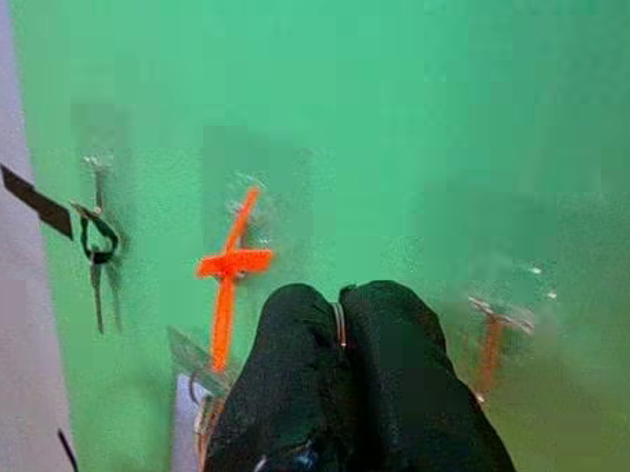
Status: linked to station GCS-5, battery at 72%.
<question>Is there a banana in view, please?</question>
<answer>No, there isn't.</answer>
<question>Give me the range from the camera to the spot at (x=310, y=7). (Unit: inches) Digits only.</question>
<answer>6.0</answer>
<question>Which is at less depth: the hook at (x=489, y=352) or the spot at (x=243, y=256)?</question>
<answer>hook at (x=489, y=352)</answer>
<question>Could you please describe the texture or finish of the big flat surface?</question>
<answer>It looks mostly smooth and plain, with a slight sheen and no printed pattern.</answer>
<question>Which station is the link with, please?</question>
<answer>GCS-5</answer>
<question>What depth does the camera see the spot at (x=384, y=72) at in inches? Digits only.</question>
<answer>5.5</answer>
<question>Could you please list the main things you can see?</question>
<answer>I can see a green surface with shiny hook-like fixtures, an orange strip, a dark strap and a black gripper.</answer>
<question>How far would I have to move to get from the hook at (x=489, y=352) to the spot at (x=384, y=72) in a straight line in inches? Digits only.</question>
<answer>2.9</answer>
